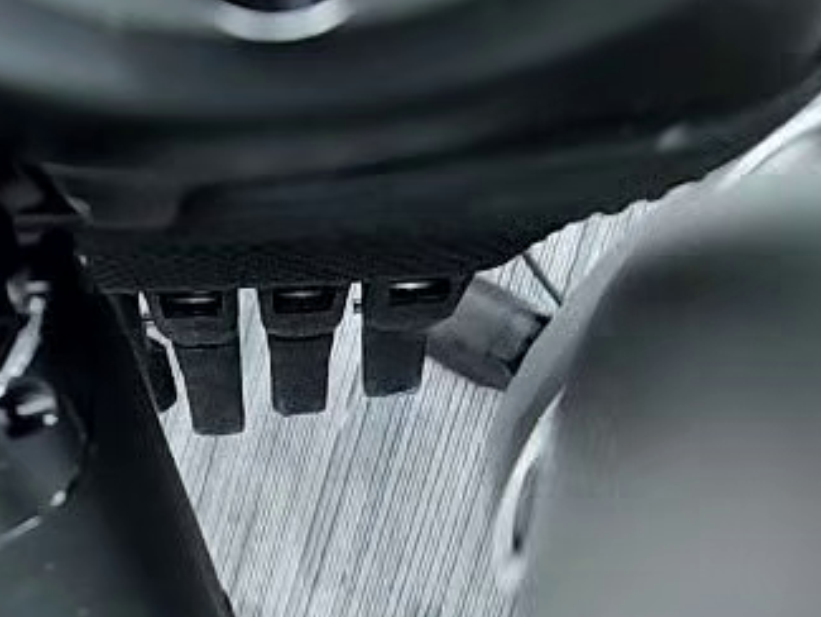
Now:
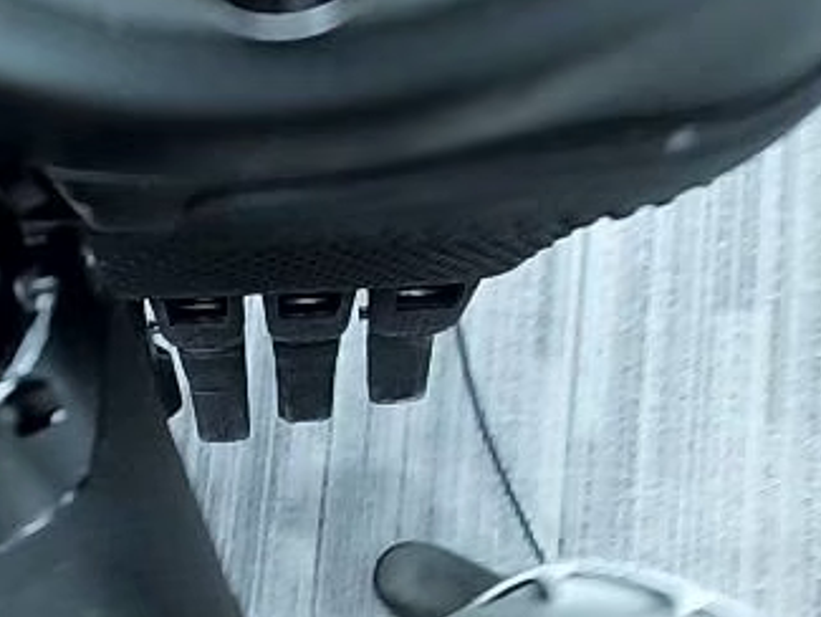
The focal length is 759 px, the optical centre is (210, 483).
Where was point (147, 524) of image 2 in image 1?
on the gripper
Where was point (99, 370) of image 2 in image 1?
on the gripper
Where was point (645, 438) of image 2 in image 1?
hidden
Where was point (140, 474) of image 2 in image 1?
on the gripper
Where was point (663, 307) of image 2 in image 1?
hidden
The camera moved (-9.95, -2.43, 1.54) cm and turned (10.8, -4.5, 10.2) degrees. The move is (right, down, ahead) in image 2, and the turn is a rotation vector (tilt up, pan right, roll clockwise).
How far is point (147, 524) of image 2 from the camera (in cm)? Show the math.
Same point in image 1: it moves with the camera, so can't triangulate
Estimated depth ~ 7.2 cm
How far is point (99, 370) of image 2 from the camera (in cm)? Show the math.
Same point in image 1: it moves with the camera, so can't triangulate
Estimated depth ~ 6.5 cm
